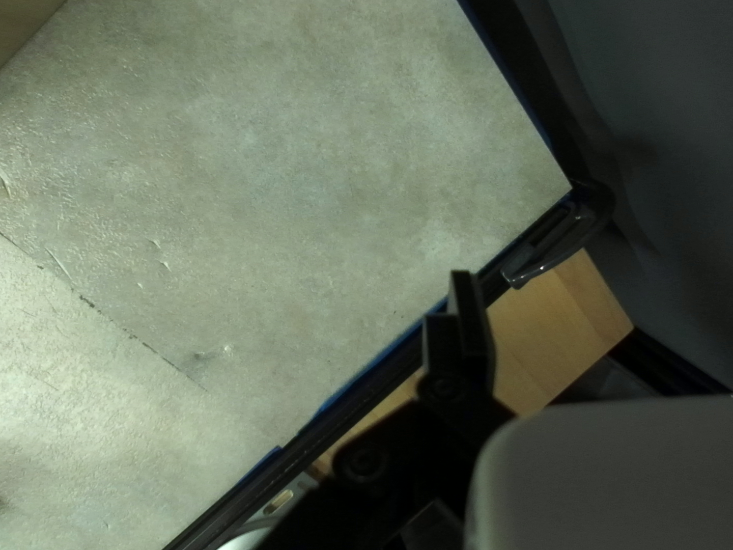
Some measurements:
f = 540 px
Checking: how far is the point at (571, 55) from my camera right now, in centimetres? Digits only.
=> 42.0
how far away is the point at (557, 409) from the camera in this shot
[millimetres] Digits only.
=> 78
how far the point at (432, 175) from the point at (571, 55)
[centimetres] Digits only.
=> 15.8
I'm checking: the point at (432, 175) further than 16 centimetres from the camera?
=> yes
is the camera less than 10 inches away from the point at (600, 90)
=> no
